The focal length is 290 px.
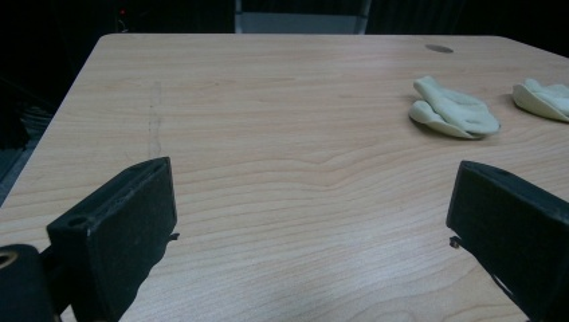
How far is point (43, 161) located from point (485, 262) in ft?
0.843

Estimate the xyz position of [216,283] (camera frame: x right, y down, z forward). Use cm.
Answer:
(-3.4, 6.0, 14.3)

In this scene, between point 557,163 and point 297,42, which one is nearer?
point 557,163

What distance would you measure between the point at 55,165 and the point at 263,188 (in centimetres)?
14.5

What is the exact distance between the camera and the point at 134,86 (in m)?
0.307

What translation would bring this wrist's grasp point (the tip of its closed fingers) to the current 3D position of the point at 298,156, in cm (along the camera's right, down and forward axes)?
(0.1, -1.1, 11.8)

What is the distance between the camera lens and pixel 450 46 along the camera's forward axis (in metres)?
0.553

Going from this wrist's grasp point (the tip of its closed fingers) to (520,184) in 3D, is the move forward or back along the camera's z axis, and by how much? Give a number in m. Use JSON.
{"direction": "back", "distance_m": 0.041}

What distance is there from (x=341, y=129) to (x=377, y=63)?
0.708 feet

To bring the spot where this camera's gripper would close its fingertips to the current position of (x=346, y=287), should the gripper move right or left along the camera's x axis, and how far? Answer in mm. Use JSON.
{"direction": "right", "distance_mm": 22}

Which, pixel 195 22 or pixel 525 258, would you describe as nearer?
pixel 525 258

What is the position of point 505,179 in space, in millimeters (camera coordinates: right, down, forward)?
(58, 5, 75)

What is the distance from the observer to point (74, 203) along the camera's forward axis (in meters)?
0.176

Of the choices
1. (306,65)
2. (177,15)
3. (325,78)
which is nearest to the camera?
(325,78)

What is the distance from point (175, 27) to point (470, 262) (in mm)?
1341

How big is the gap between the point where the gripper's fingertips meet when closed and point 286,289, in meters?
0.064

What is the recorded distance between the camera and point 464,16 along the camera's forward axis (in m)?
1.375

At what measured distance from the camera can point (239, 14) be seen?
4.060ft

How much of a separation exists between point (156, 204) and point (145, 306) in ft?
0.272

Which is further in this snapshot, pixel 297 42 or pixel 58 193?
pixel 297 42

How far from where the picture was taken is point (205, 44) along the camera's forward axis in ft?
1.446

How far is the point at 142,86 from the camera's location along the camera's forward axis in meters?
0.308

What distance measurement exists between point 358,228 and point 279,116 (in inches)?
5.64

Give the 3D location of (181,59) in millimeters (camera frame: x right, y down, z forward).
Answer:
(-135, -133, 380)

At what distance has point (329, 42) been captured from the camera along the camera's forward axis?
512mm

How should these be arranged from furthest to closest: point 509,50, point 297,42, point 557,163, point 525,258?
point 509,50
point 297,42
point 557,163
point 525,258

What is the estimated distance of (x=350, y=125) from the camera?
0.278 metres
